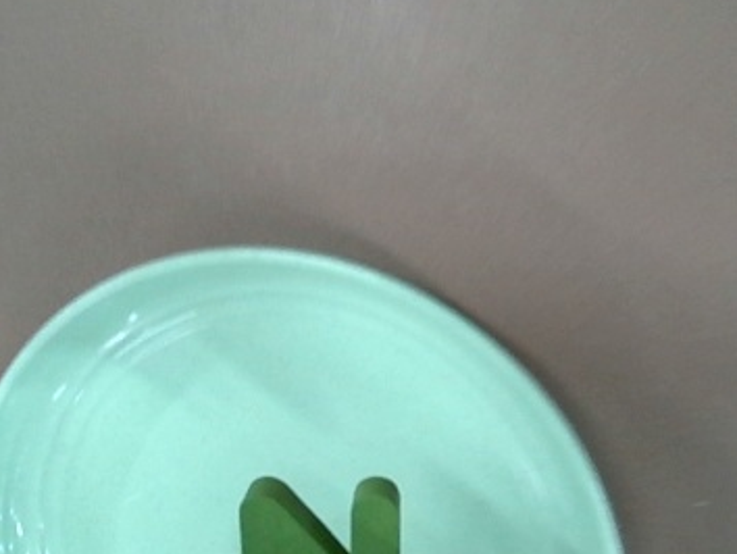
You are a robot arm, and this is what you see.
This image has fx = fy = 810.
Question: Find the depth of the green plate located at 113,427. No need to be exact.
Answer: 25 centimetres

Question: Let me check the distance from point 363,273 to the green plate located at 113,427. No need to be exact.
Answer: 10 centimetres

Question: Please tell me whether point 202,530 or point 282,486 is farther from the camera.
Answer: point 202,530

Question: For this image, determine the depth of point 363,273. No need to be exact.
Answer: 21 centimetres

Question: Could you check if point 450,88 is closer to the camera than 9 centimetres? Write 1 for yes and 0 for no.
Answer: 0

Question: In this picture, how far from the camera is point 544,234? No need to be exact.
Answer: 22 centimetres

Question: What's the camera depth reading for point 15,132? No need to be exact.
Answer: 26 centimetres

